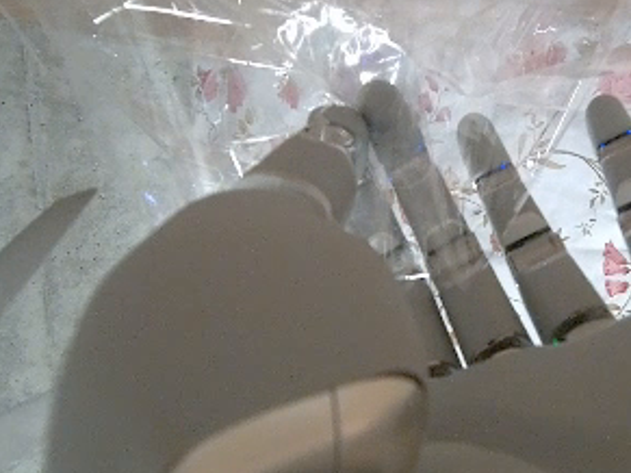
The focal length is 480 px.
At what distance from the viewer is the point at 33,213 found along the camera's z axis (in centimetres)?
89.5

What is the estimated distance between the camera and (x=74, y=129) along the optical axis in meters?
0.92

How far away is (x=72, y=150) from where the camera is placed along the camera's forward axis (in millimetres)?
920

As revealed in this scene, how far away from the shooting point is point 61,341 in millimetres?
954

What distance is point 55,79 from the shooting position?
885 millimetres

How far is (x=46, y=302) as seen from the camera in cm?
93.0

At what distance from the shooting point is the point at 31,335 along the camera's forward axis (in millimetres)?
923

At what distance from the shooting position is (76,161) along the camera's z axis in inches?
36.47
